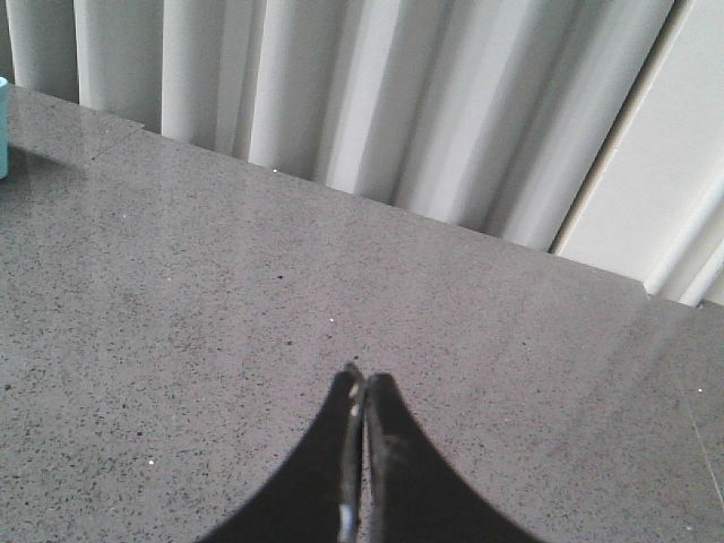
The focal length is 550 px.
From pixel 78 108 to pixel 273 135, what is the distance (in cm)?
26.5

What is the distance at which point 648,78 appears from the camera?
1.952 ft

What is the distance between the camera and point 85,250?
0.517 meters

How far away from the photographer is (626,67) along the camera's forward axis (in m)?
0.589

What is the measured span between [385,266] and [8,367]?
35.2 centimetres

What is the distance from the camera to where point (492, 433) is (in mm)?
452

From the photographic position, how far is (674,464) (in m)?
0.467

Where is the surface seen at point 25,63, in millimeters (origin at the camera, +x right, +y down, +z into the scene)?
(-447, -257, 732)

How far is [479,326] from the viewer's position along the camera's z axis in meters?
0.559

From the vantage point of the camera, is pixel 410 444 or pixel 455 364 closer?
pixel 410 444

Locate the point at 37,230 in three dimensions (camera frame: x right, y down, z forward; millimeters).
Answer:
(-309, -28, 525)

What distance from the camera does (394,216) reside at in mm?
700

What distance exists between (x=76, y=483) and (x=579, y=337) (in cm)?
46.9

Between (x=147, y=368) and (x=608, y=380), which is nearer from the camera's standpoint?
(x=147, y=368)

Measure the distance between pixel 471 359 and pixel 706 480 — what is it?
0.211 meters

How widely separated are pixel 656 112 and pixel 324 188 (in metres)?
0.390

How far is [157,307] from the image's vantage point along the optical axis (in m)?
0.481

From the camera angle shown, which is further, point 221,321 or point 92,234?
point 92,234

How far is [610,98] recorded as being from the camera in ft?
1.997

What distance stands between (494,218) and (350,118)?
0.231 m

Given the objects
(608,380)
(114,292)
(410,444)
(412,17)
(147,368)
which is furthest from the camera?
(412,17)

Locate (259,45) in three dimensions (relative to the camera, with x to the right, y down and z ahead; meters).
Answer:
(-0.126, -0.252, 0.656)

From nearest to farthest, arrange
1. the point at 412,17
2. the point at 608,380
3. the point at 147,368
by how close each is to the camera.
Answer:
the point at 147,368 → the point at 608,380 → the point at 412,17
